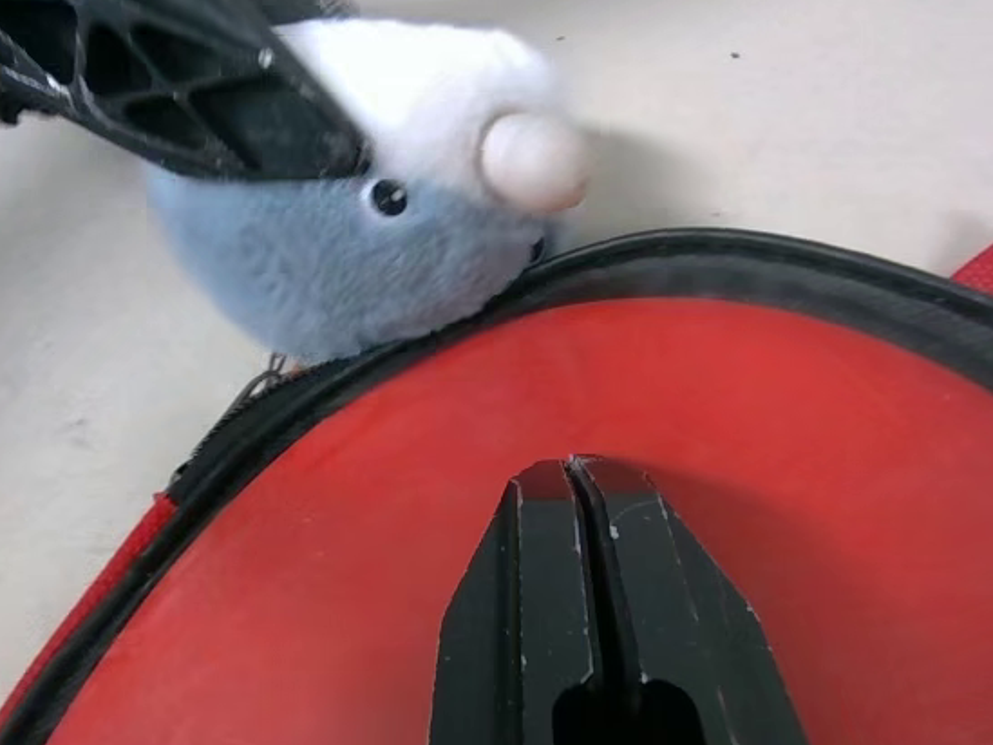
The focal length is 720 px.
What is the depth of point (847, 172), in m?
0.146
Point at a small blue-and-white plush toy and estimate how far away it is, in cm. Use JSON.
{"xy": [331, 270], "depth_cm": 12.0}
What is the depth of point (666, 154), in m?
0.160
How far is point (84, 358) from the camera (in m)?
0.180
